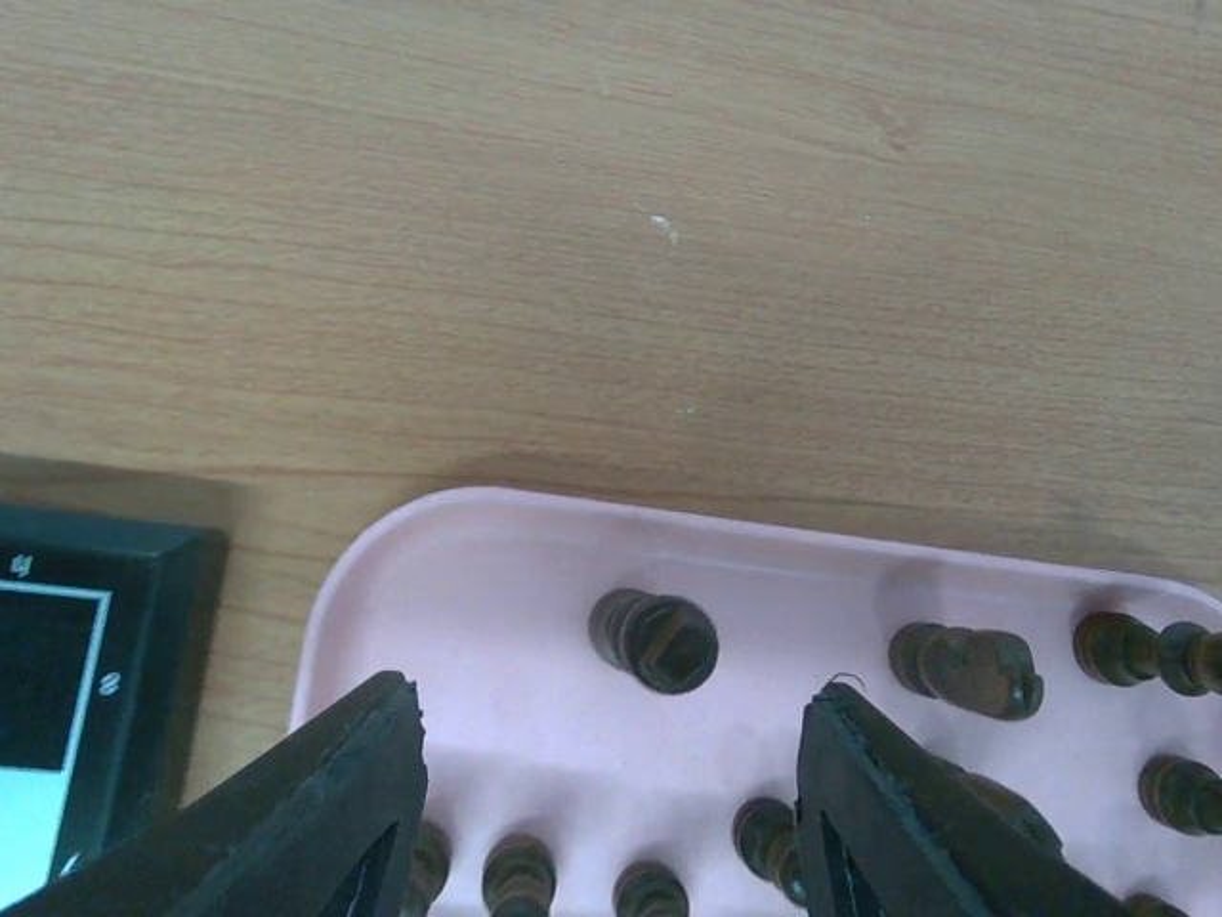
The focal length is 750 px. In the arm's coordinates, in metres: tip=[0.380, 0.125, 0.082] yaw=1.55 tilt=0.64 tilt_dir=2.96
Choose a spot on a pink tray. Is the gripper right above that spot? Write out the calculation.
Pink tray: at (468, 591)
Going straight down, the gripper lands at: (582, 670)
Error right in the image ~ -0.024 m
Error up in the image ~ 0.016 m
Image right, in the arm's axes = (cos(yaw), sin(yaw)) = (cos(1.55), sin(1.55)) = (0.021, 1.000)
Image up, in the arm's axes = (-sin(yaw), cos(yaw)) = (-1.000, 0.021)
Move = error right * image right + error up * image up = -0.024 * (0.021, 1.000) + 0.016 * (-1.000, 0.021) = (-0.017, -0.024) m
New position = tip + move = (0.380, 0.125) + (-0.017, -0.024) = (0.363, 0.101) m
Length of the move = sqrt((-0.017)**2 + (-0.024)**2) = 0.029 m
Lined up (within 0.02 m)? 0.029 >= 0.02, so no
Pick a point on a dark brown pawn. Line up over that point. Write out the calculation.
Dark brown pawn: at (1177, 788)
Going straight down, the gripper lands at: (582, 670)
Error right in the image ~ 0.135 m
Error up in the image ~ -0.025 m
Image right, in the arm's axes = (cos(yaw), sin(yaw)) = (cos(1.55), sin(1.55)) = (0.021, 1.000)
Image up, in the arm's axes = (-sin(yaw), cos(yaw)) = (-1.000, 0.021)
Move = error right * image right + error up * image up = 0.135 * (0.021, 1.000) + (-0.025) * (-1.000, 0.021) = (0.028, 0.134) m
New position = tip + move = (0.380, 0.125) + (0.028, 0.134) = (0.408, 0.259) m
Length of the move = sqrt(0.028**2 + 0.134**2) = 0.137 m
Lined up before the move (within 0.02 m)? 0.137 >= 0.02, so no
